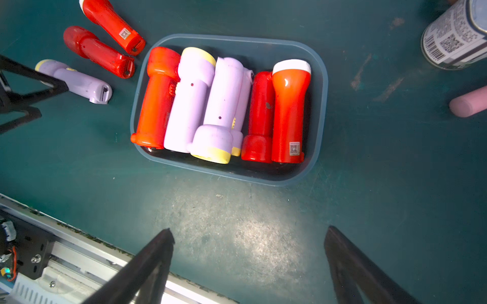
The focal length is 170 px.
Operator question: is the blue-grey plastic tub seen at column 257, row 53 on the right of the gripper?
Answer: Yes
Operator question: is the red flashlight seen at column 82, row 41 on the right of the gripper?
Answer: No
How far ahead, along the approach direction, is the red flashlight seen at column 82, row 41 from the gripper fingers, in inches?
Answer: 10.5
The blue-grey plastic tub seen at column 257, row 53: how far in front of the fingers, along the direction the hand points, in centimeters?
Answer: 19.4
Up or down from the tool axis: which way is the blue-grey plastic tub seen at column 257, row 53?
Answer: up
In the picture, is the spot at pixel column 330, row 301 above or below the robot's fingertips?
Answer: Below
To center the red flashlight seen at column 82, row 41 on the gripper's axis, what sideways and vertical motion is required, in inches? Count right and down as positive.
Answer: [-10.9, -4.1]
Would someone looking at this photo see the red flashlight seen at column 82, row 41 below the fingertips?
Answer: No
